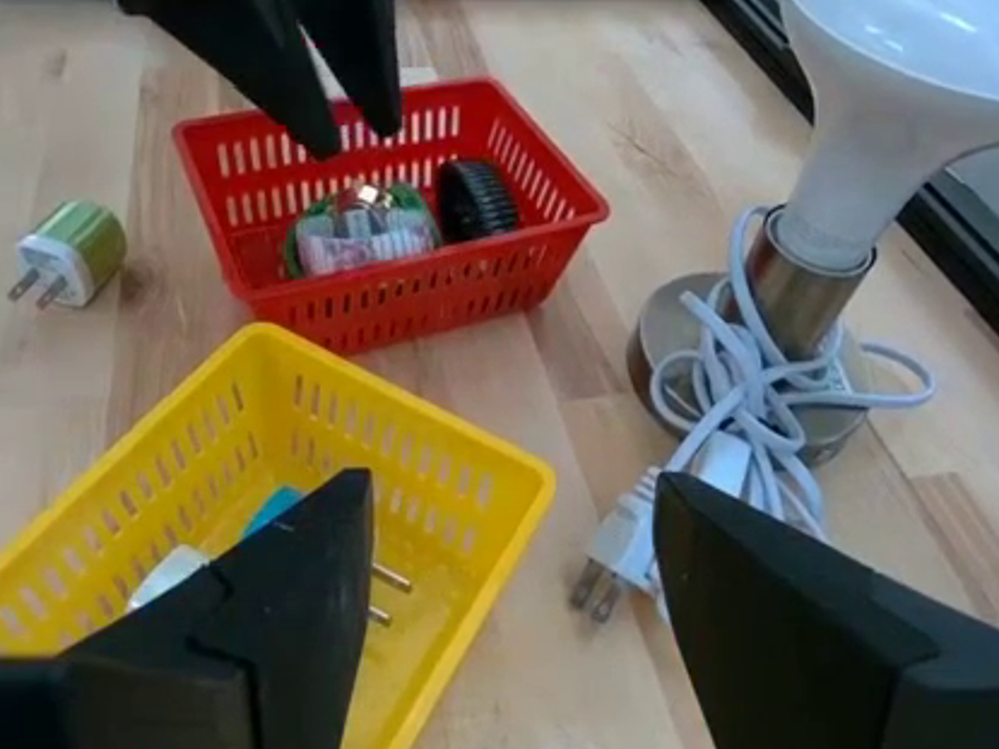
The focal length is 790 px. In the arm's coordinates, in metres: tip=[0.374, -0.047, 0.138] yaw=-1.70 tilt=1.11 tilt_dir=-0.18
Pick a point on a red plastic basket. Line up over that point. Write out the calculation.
Red plastic basket: pixel (369, 307)
Where the gripper would land: below the image
Error right in the image ≈ -0.028 m
Error up in the image ≈ 0.163 m
Image right, in the arm's axes = (cos(yaw), sin(yaw)) = (cos(-1.70), sin(-1.70)) = (-0.129, -0.992)
Image up, in the arm's axes = (-sin(yaw), cos(yaw)) = (0.992, -0.129)
Move = error right × image right + error up × image up = -0.028 × (-0.129, -0.992) + 0.163 × (0.992, -0.129) = (0.165, 0.007) m
Target = tip + move = (0.374, -0.047) + (0.165, 0.007) = (0.539, -0.040) m
Length of the move = √(0.165² + 0.007²) = 0.165 m
Lined up already (within 0.02 m)? 0.165 ≥ 0.02, so no
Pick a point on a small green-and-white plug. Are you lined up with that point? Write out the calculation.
Small green-and-white plug: pixel (73, 246)
Where the gripper would land: below the image
Error right in the image ≈ -0.149 m
Error up in the image ≈ 0.190 m
Image right, in the arm's axes = (cos(yaw), sin(yaw)) = (cos(-1.70), sin(-1.70)) = (-0.129, -0.992)
Image up, in the arm's axes = (-sin(yaw), cos(yaw)) = (0.992, -0.129)
Move = error right × image right + error up × image up = -0.149 × (-0.129, -0.992) + 0.190 × (0.992, -0.129) = (0.208, 0.123) m
Target = tip + move = (0.374, -0.047) + (0.208, 0.123) = (0.582, 0.076) m
Length of the move = √(0.208² + 0.123²) = 0.242 m
Lined up (within 0.02 m)? 0.242 ≥ 0.02, so no
